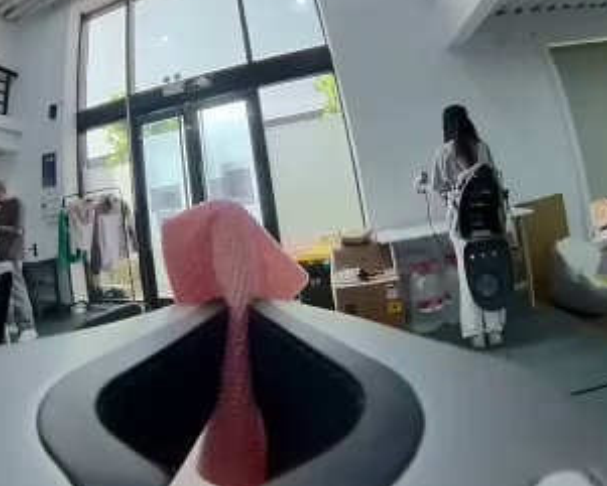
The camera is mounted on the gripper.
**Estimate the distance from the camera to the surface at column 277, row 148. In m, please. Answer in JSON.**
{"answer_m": 3.02}

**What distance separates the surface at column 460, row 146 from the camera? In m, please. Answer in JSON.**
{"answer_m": 1.81}

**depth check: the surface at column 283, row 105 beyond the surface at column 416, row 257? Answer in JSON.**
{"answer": true}

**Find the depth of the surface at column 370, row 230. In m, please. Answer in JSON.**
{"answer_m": 2.59}

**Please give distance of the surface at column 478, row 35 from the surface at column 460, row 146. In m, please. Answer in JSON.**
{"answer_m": 1.68}

